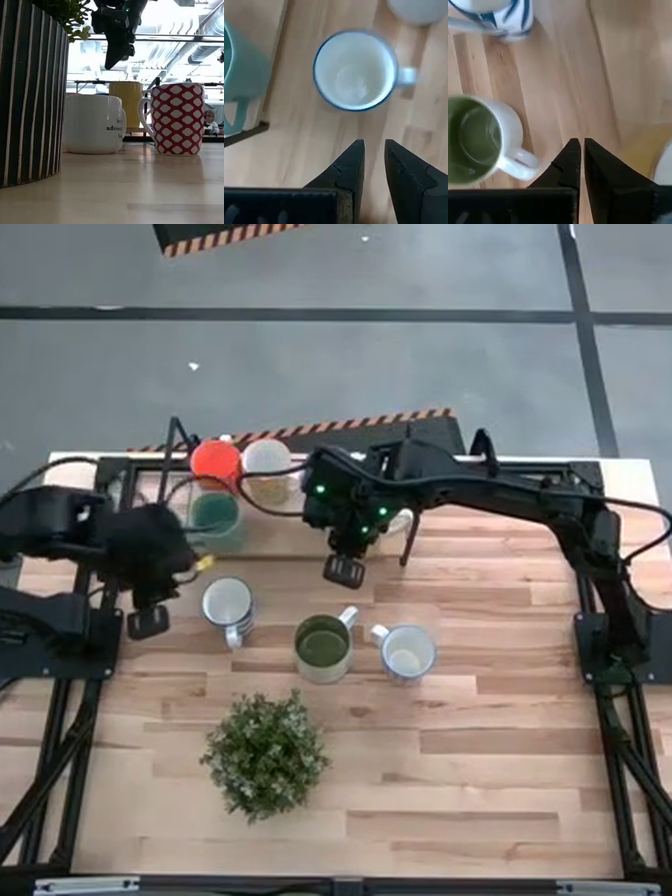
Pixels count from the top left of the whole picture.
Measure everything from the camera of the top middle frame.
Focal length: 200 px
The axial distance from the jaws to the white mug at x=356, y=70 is 212 mm.
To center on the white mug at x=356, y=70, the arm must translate left.
